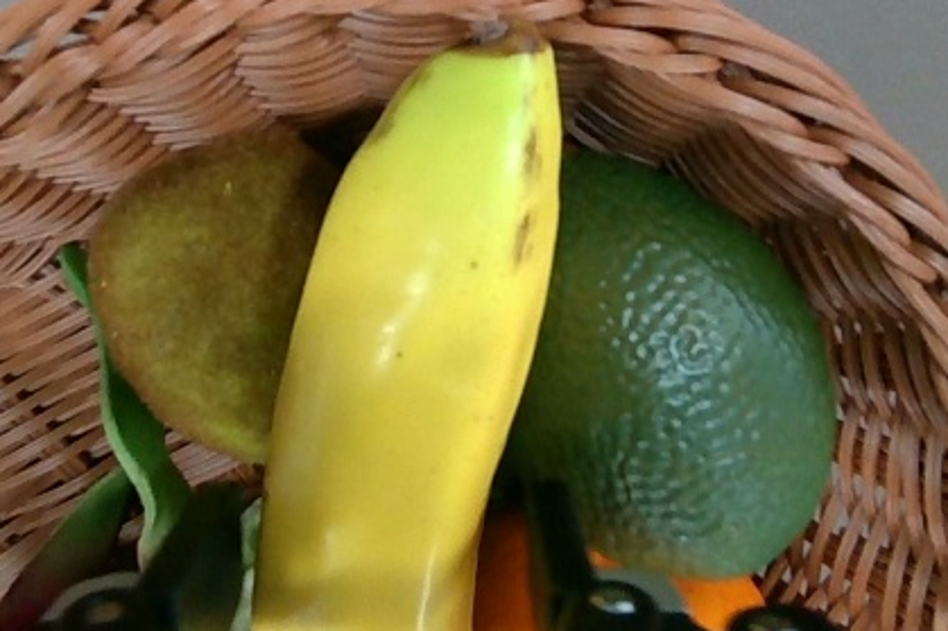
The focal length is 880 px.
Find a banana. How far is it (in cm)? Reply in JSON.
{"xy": [421, 301], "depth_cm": 12.2}
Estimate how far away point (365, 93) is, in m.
0.16
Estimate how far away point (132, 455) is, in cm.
16.9
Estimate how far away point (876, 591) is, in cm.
18.0
